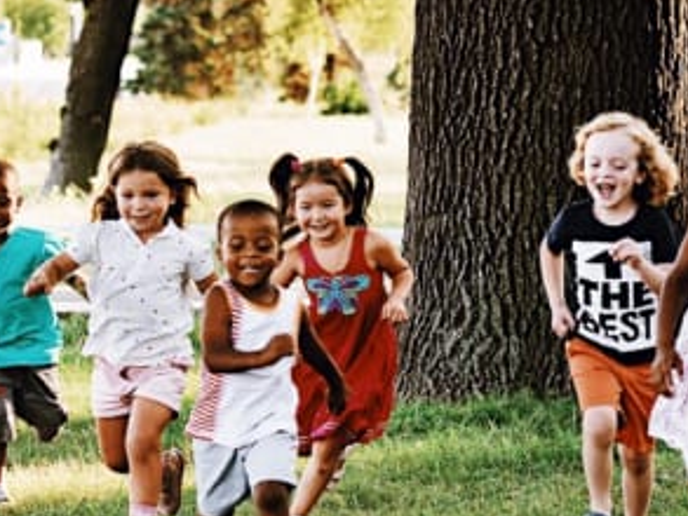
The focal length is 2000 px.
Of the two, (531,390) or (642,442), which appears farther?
(531,390)

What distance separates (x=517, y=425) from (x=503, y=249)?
39.3 inches

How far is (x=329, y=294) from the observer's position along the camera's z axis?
25.4 ft

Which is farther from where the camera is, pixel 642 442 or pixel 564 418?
pixel 564 418

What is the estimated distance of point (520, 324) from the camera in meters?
10.4

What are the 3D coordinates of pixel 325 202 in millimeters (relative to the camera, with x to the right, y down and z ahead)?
(-71, -208, 7559)

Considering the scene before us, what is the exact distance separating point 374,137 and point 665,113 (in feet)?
147

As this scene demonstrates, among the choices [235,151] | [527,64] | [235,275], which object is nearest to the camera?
[235,275]

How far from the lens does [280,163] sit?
25.8 ft

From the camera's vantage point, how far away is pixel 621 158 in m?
7.36

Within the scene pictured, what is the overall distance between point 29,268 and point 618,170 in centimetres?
266

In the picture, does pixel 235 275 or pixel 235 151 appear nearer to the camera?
pixel 235 275

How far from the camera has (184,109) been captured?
209 feet

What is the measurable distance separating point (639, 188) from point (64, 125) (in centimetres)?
1824

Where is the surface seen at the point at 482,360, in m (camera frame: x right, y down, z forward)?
(0.71, 0.53, 10.41)

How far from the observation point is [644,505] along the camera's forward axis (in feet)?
24.6

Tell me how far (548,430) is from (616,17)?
215 centimetres

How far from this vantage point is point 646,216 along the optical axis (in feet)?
24.5

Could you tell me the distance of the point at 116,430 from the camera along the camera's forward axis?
7.73 meters

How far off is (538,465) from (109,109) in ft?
54.7

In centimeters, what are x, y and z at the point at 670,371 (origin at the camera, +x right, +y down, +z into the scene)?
(100, 35, 621)

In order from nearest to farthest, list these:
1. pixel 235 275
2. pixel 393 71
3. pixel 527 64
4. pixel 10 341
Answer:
pixel 235 275 → pixel 10 341 → pixel 527 64 → pixel 393 71

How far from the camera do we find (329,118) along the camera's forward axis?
233ft
